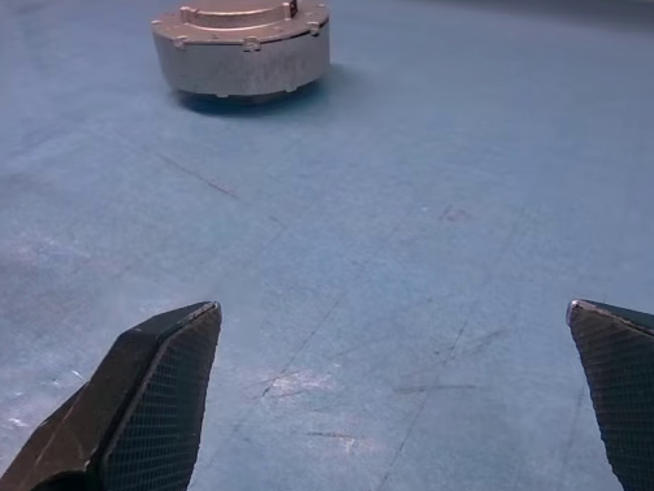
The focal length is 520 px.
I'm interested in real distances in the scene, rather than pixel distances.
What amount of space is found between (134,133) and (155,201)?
7.4 centimetres

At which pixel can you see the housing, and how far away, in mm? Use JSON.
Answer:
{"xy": [242, 43], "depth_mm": 255}

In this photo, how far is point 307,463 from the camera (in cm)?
13.1

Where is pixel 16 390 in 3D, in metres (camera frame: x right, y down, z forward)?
(-0.089, 0.042, 0.148)

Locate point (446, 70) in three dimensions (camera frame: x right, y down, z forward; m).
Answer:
(0.078, -0.113, 0.333)

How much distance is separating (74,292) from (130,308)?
0.023 metres

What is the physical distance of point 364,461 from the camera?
130mm

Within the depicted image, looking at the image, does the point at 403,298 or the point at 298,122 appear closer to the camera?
the point at 403,298

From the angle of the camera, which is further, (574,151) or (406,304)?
(574,151)

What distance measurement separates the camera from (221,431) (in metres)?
0.138

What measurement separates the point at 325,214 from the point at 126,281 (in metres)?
0.080

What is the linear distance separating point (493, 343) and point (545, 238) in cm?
6.2

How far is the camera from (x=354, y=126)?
0.269 m

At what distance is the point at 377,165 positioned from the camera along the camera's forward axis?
9.40 inches

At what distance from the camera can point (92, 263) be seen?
19.0 cm

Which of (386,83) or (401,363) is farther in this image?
(386,83)

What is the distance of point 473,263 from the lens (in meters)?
0.186

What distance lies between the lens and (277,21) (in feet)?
0.888
